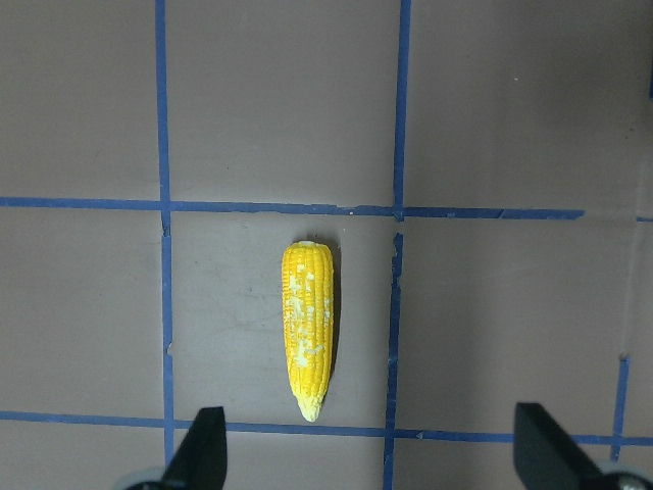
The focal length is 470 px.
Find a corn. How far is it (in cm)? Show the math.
Pixel: (307, 265)
Edges: (307, 241), (307, 420)
Span in the image = 420 - 241 = 179 px
Real span ~ 20.4 cm
Depth = focal length * real span / span in the image = 470 * 20.4 / 179 = 53.6 cm
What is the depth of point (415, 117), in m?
0.52
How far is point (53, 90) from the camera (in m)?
0.53
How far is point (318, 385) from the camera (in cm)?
52.2
